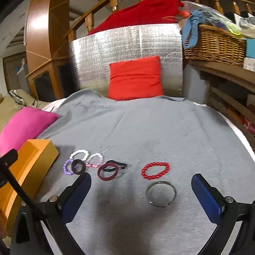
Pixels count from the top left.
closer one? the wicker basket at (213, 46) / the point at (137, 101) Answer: the wicker basket at (213, 46)
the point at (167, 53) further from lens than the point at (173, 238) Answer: yes
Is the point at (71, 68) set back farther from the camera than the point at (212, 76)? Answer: yes
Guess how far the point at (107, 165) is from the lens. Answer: 30.5 cm
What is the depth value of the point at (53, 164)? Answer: 34.8 cm
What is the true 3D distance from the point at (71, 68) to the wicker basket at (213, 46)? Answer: 115.9 cm
